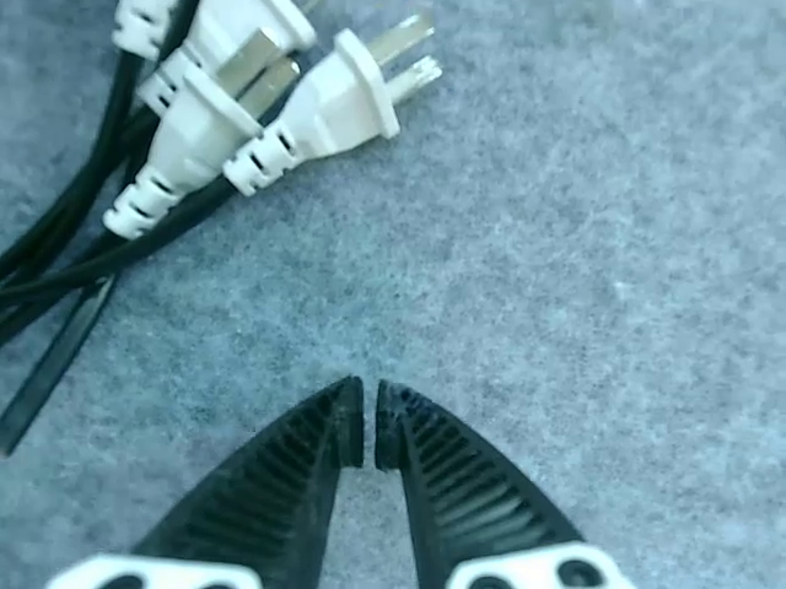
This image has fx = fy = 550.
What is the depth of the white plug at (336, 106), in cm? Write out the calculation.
Actual span ≈ 1.9 cm
Opposite edges: (303, 77), (373, 138)
Apparent span = √((373 − 303)² + (138 − 77)²) = 93 px
Distance from the camera = focal length × actual span ÷ apparent span = 550 × 1.9 ÷ 93 = 11.2 cm
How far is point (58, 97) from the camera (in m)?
0.126
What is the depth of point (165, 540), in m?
0.080
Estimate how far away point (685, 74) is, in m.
0.132
